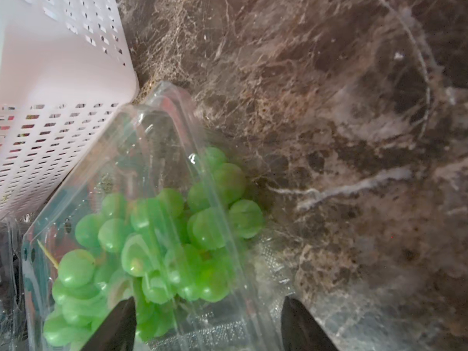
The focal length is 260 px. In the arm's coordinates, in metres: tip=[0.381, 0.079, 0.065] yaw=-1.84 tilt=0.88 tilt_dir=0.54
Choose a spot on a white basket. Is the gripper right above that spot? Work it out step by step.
White basket: pixel (28, 48)
Going straight down, the gripper lands at: (274, 276)
Error right in the picture ≈ -0.079 m
Error up in the picture ≈ 0.106 m
Picture right, in the arm's axes = (cos(yaw), sin(yaw)) = (cos(-1.84), sin(-1.84)) = (-0.266, -0.964)
Picture up, in the arm's axes = (-sin(yaw), cos(yaw)) = (0.964, -0.266)
Move = error right × picture right + error up × picture up = -0.079 × (-0.266, -0.964) + 0.106 × (0.964, -0.266) = (0.123, 0.048) m
Target = tip + move = (0.381, 0.079) + (0.123, 0.048) = (0.504, 0.127) m
Distance to move = √(0.123² + 0.048²) = 0.132 m
Lined up (within 0.02 m)? 0.132 ≥ 0.02, so no
